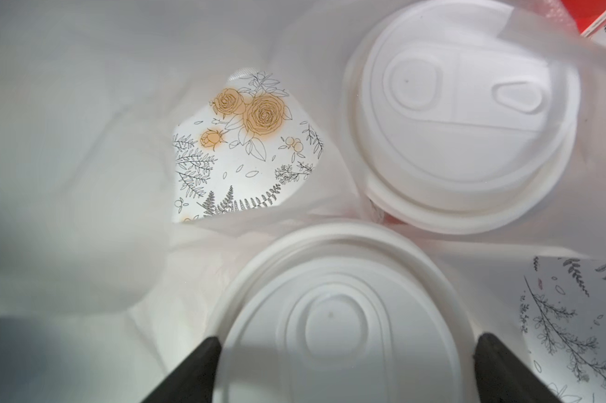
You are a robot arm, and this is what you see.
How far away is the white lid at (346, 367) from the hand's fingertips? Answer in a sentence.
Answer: The white lid at (346, 367) is located 0.008 meters from the end effector's fingertips.
